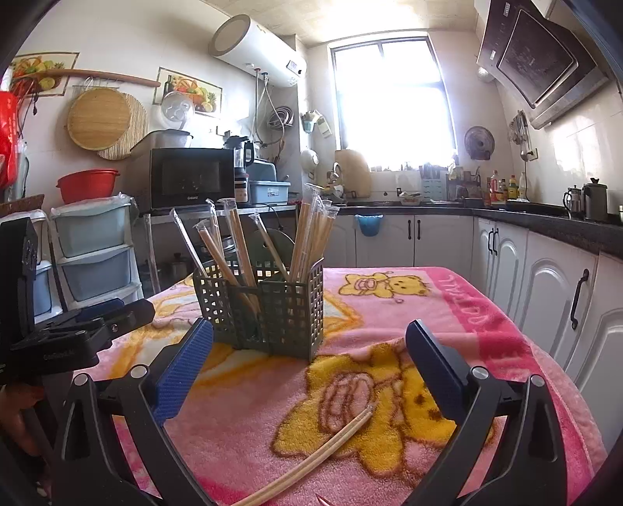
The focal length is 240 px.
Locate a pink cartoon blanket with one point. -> (389, 311)
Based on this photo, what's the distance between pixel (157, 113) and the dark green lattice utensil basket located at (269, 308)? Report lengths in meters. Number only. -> 1.42
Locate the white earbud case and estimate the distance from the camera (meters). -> Not in this picture.
